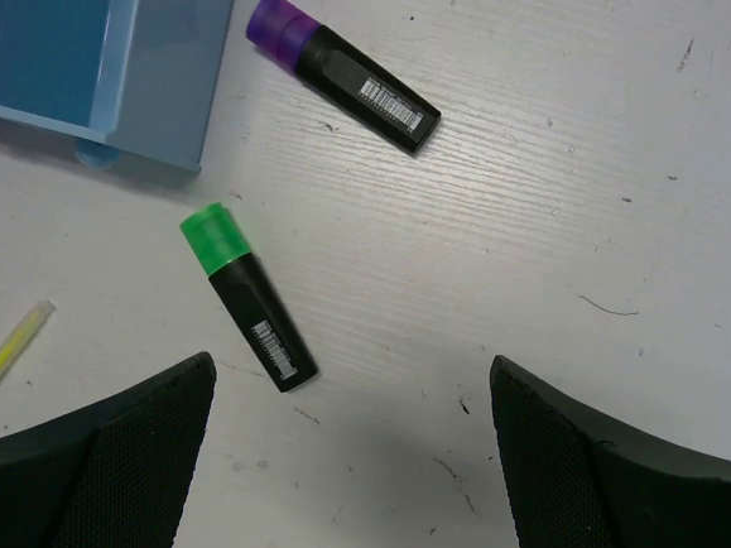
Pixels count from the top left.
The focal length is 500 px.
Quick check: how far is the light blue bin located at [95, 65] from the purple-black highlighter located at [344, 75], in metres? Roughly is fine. around 0.14 m
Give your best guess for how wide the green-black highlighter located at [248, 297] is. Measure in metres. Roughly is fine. around 0.03 m
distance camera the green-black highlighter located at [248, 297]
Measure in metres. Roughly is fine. around 0.26 m
